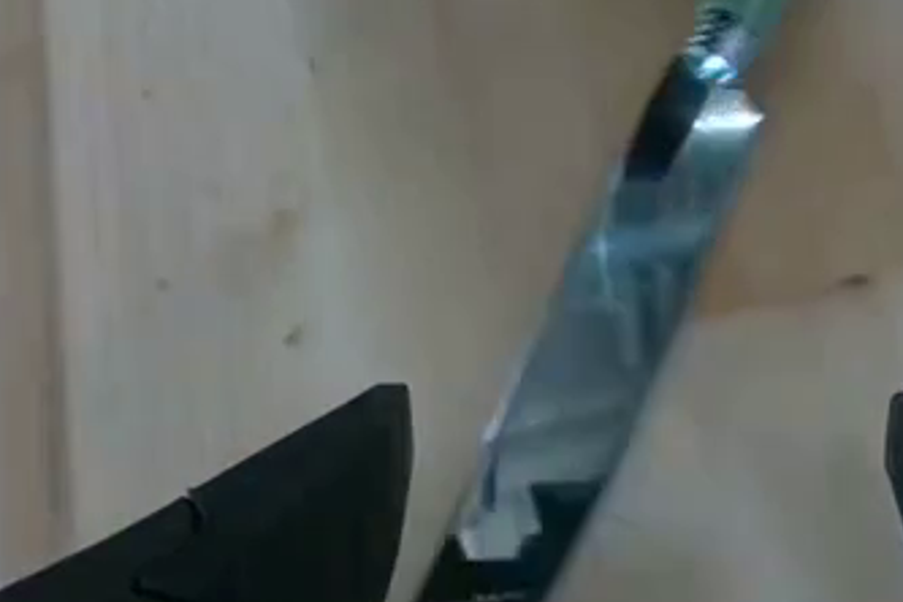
Prompt: Fingertips: closer than 6 centimeters to the blade at pixel (619, 291)?
Response: Yes

